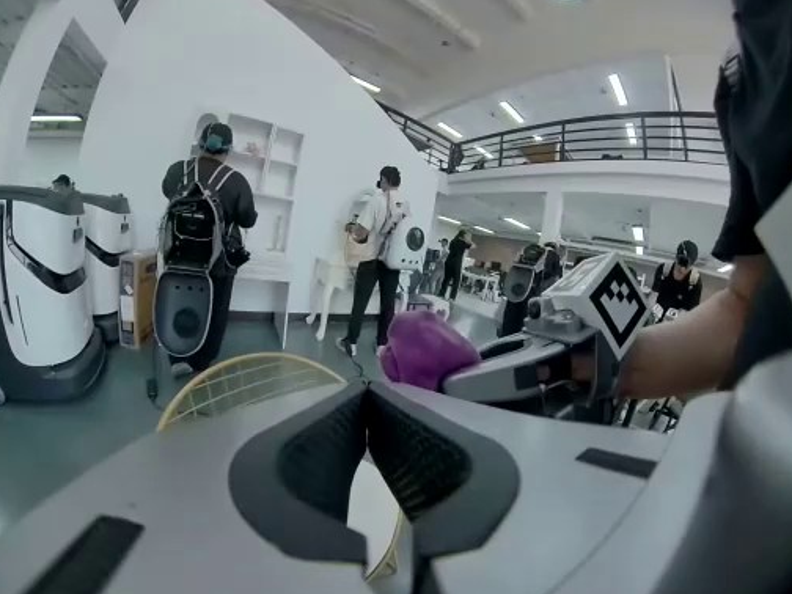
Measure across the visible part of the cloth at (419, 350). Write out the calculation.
True size ≈ 6.7 cm
Edge pixels: (391, 322), (447, 378)
Apparent size = sqrt((447 - 391)^2 + (378 - 322)^2) = 79 px
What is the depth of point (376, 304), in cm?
293.9
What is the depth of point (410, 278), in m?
2.793
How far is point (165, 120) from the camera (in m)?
1.497
